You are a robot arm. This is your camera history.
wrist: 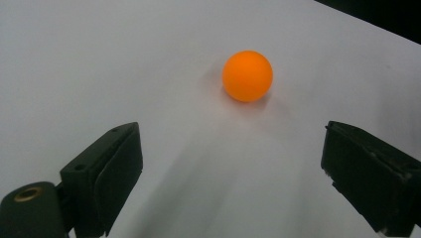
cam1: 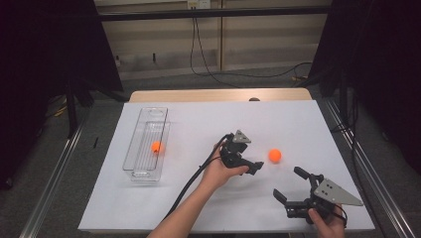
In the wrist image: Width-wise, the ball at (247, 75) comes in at 38 mm.
